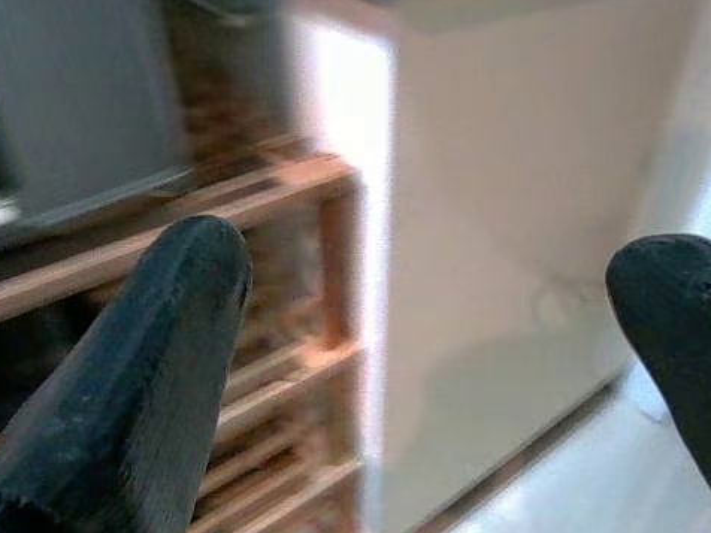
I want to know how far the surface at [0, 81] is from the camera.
28.1 cm

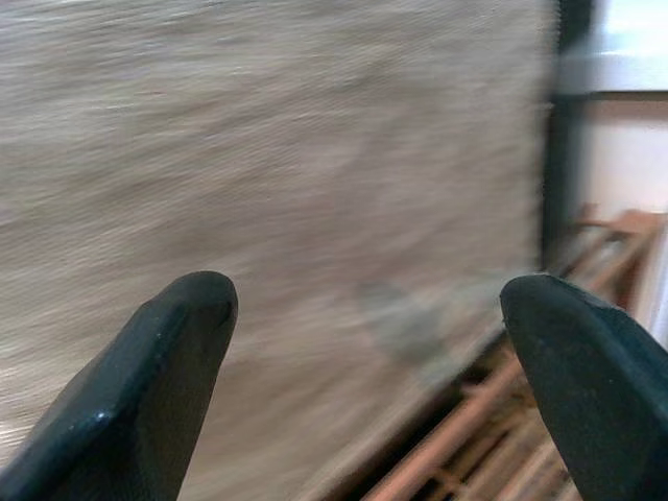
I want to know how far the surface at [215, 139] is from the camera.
12.5 cm

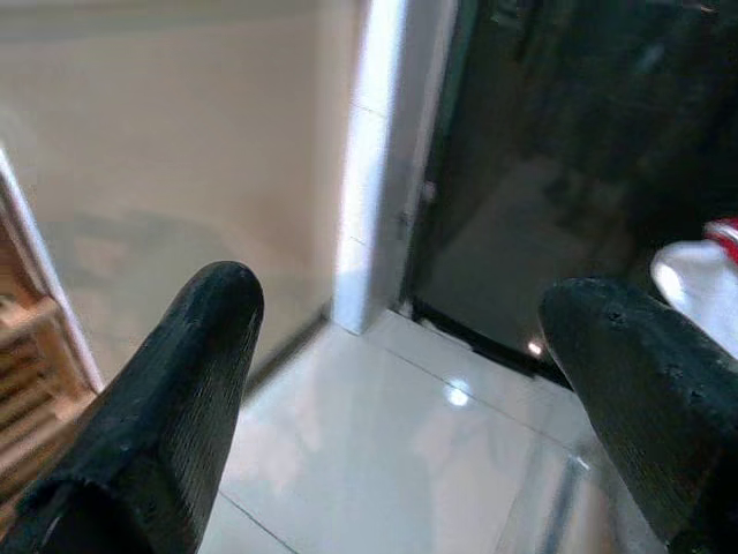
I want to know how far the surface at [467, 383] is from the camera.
107.2 cm

